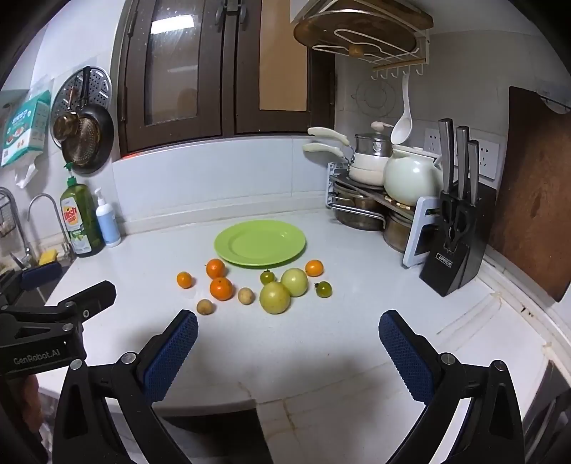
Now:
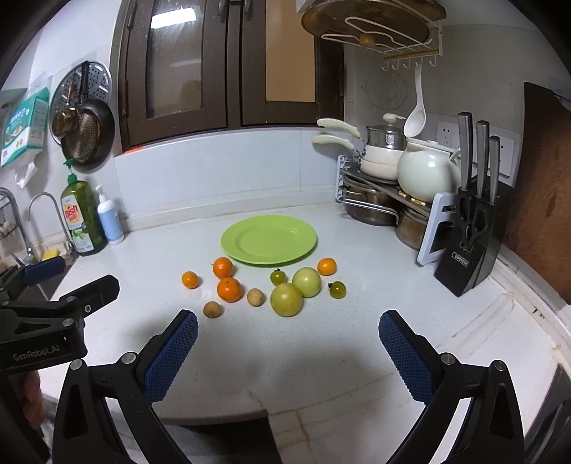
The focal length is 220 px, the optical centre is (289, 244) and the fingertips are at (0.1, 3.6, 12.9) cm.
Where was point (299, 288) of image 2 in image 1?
[287, 287]
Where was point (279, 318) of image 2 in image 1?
[268, 315]
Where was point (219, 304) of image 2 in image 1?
[211, 302]
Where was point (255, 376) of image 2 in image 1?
[245, 368]
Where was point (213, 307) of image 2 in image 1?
[206, 305]
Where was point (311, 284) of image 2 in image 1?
[298, 283]
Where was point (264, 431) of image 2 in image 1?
[252, 420]
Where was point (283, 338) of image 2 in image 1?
[271, 333]
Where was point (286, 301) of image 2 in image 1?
[274, 299]
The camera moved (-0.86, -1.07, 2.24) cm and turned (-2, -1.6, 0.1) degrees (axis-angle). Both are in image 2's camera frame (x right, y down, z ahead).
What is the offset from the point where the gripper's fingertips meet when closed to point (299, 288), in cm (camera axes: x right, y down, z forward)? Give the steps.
Same point in image 1: (287, 287)
Lens distortion: small
Without the rotation = (287, 287) rotated by (2, 1.6, -0.1) degrees = (293, 279)
Shift in y = 279 − 288 = -9 px, too small to triangulate
Estimated depth ≈ 35.5 cm
Right of the camera = (x − centre x) × depth / focal length = (299 − 289) × 35.5 / 220 = 1.6 cm
Down from the camera = (y − centre y) × depth / focal length = (288 − 244) × 35.5 / 220 = 7.1 cm
From the fingertips = (right, down, depth) − fingertips = (1.6, 7.1, 35.5) − (0.1, 3.6, 12.9) = (1.5, 3.5, 22.6) cm
Would the fingertips close on that exact spot? no
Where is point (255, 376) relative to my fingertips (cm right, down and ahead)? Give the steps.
Same point in image 1: (245, 368)
Lens distortion: too large to triangulate
Estimated depth ≈ 24.4 cm
Right of the camera ≈ -4.3 cm
Down from the camera ≈ 16.8 cm
From the fingertips = (right, down, depth) − fingertips = (-4.3, 16.8, 24.4) − (0.1, 3.6, 12.9) = (-4.4, 13.2, 11.5) cm
Would the fingertips close on that exact spot? no
